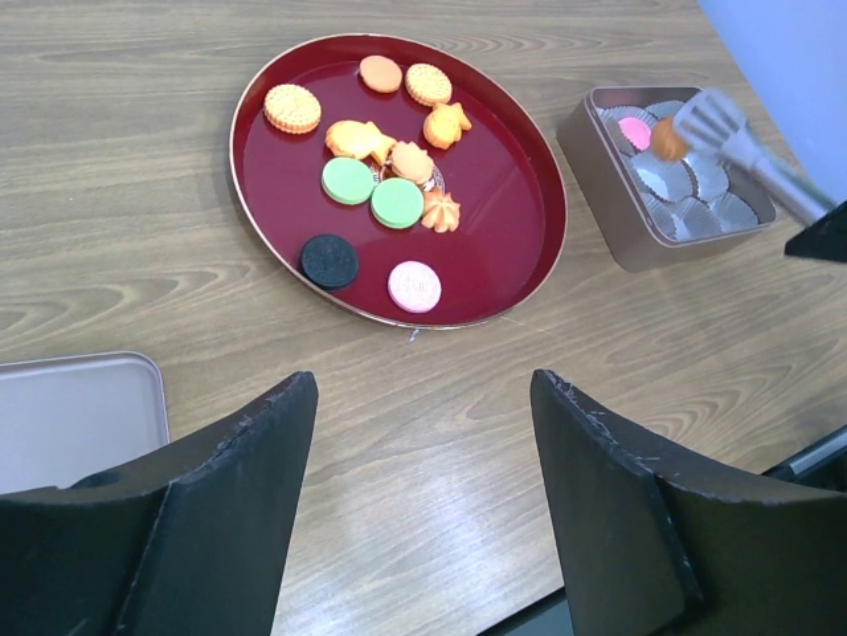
Would panning the wrist camera slightly right bring the flat grey lid nearer the image centre?
Answer:
No.
If I'm looking into the lens and want the flat grey lid moved next to the orange cookie, do I move it to my left or right?
Answer:
Left.
Moving the orange cookie away from the photo's centre by pulling: which side is the puller on, left or right?
Answer:
Right.
Trimming the image upward from its lower edge, which of the orange cookie or the flat grey lid is the first to be trimmed off?
Answer:
The flat grey lid.
Suppose the photo is turned upside down. Does the flat grey lid end up nearer the top than the orange cookie?
Answer:
Yes.
Moving at the same steady speed straight from the camera, which could the gripper reach first, the orange cookie or the flat grey lid?
Answer:
The flat grey lid.
